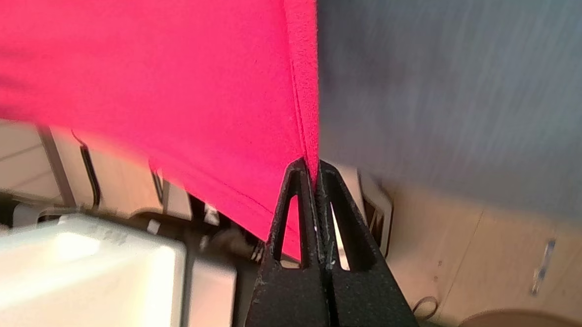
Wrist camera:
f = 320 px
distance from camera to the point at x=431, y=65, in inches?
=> 5.8 inches.
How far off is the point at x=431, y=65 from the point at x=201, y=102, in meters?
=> 0.115 meters.
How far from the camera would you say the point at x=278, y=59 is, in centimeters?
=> 13.9 centimeters.
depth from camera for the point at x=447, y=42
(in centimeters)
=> 13.8 centimeters.
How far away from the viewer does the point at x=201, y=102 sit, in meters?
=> 0.169 meters.
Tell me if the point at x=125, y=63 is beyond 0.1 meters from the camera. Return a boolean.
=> True
